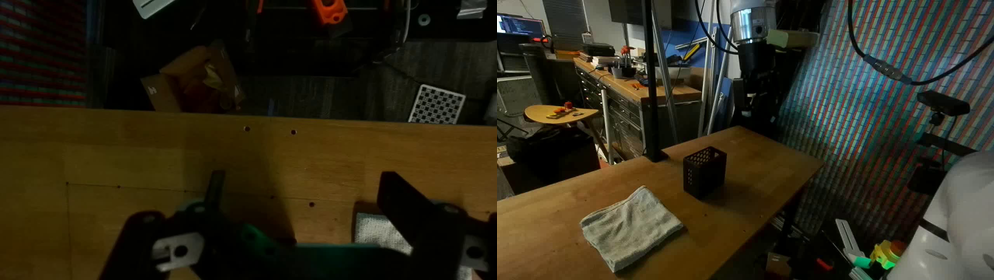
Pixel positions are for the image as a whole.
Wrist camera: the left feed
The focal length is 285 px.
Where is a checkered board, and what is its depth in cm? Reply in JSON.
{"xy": [437, 105], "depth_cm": 130.9}
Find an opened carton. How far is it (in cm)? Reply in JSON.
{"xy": [165, 93], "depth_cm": 118.8}
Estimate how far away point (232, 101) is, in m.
1.218
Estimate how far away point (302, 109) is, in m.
1.381
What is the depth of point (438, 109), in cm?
130.9
